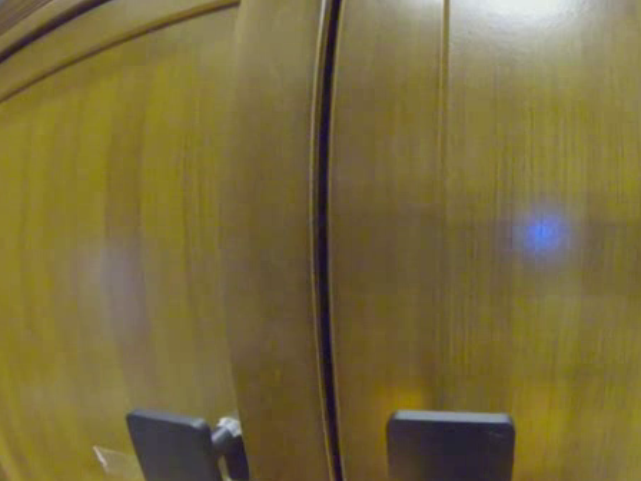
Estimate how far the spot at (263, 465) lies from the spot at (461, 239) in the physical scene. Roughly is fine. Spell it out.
one hundred fifteen millimetres
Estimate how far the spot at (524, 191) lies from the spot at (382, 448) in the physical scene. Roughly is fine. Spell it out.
one hundred one millimetres
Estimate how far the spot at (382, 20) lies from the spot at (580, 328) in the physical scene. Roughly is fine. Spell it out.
one hundred twenty-two millimetres
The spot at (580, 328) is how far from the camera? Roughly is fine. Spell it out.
one hundred ten millimetres
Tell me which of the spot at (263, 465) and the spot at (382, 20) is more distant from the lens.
the spot at (263, 465)
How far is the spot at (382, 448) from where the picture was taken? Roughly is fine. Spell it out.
one hundred thirty-two millimetres
